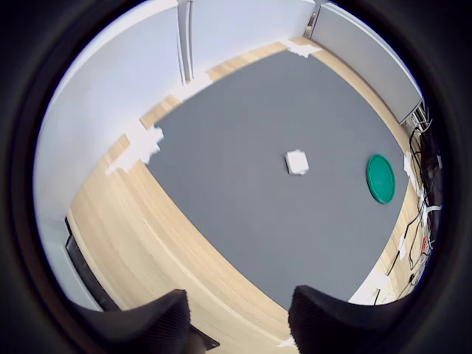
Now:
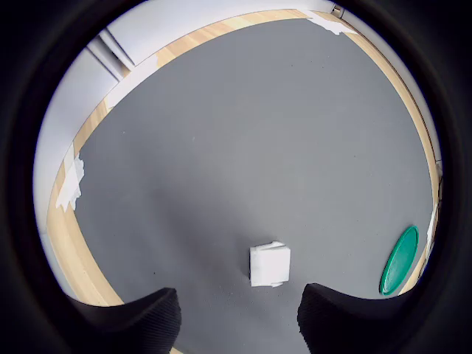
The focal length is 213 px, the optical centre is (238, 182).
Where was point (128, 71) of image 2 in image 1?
[189, 80]
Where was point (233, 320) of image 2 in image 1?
[285, 208]
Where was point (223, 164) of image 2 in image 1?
[263, 123]
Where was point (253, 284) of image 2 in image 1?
[291, 173]
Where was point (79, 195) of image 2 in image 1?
[157, 150]
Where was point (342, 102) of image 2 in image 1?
[310, 95]
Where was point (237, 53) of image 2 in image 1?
[255, 76]
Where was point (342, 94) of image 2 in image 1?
[310, 92]
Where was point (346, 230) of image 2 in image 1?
[327, 149]
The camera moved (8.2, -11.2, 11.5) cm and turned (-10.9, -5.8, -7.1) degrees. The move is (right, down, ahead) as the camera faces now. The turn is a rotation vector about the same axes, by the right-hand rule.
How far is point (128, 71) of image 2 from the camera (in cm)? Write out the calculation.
Match in image 1: (189, 80)
Lens distortion: too large to triangulate
Depth by eye ≈ 14.0 cm
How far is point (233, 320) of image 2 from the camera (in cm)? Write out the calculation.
Match in image 1: (285, 208)
Lens distortion: too large to triangulate
Depth by eye ≈ 12.1 cm
